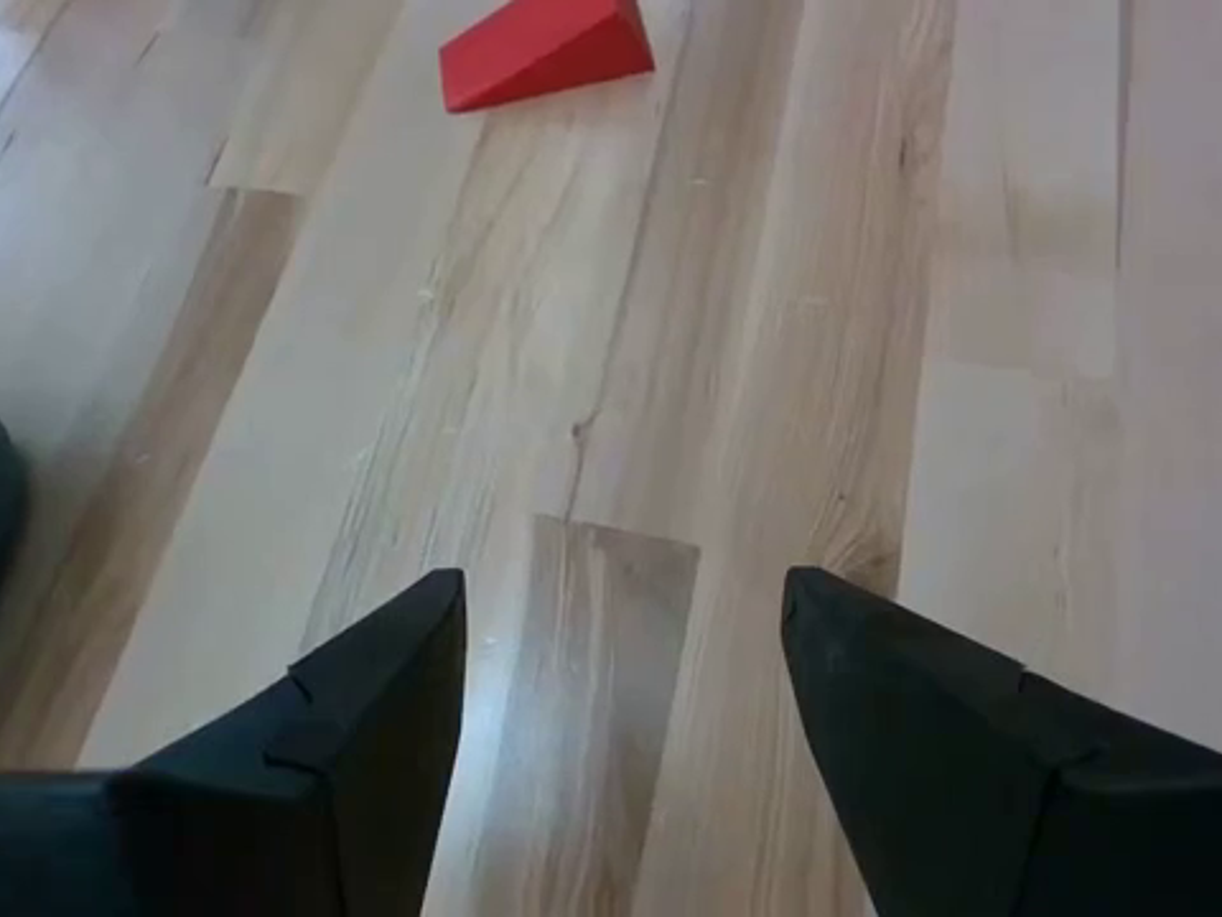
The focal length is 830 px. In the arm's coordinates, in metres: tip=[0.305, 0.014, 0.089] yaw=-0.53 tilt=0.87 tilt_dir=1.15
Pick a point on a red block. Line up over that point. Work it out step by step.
Red block: at (548, 47)
Spot straight below the gripper: (642, 732)
Error right in the picture: about -0.015 m
Error up in the picture: about 0.190 m
Picture right, in the arm's axes = (cos(yaw), sin(yaw)) = (cos(-0.53), sin(-0.53)) = (0.863, -0.506)
Picture up, in the arm's axes = (-sin(yaw), cos(yaw)) = (0.506, 0.863)
Move = error right * picture right + error up * picture up = -0.015 * (0.863, -0.506) + 0.190 * (0.506, 0.863) = (0.083, 0.172) m
New position = tip + move = (0.305, 0.014) + (0.083, 0.172) = (0.388, 0.186) m
Distance to move = sqrt(0.083^2 + 0.172^2) = 0.191 m
Lined up before the move (within 0.02 m)? 0.191 >= 0.02, so no
